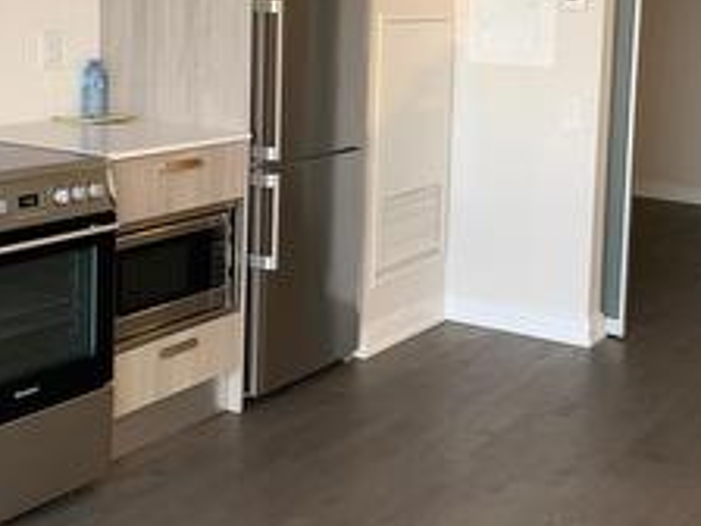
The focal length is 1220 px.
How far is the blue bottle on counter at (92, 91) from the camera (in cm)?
402.3
